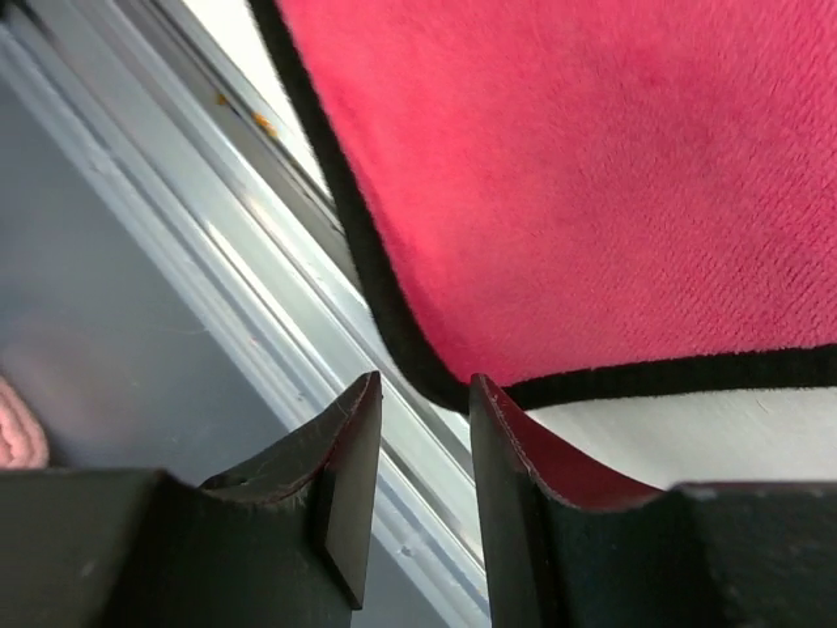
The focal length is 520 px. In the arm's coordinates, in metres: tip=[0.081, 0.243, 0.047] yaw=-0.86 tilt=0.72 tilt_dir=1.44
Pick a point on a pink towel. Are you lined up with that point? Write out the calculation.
Pink towel: at (24, 450)
Going straight down, the gripper lands at: (477, 343)
Gap right in the picture ≈ -0.350 m
Gap up in the picture ≈ -0.152 m
Picture right, in the arm's axes = (cos(yaw), sin(yaw)) = (cos(-0.86), sin(-0.86)) = (0.652, -0.758)
Picture up, in the arm's axes = (-sin(yaw), cos(yaw)) = (0.758, 0.652)
Move = gap right * picture right + gap up * picture up = -0.350 * (0.652, -0.758) + (-0.152) * (0.758, 0.652) = (-0.343, 0.166) m
Target = tip + move = (0.081, 0.243) + (-0.343, 0.166) = (-0.262, 0.409) m
Length of the move = sqrt((-0.343)^2 + 0.166^2) = 0.381 m
Lined up (within 0.02 m)? 0.381 >= 0.02, so no
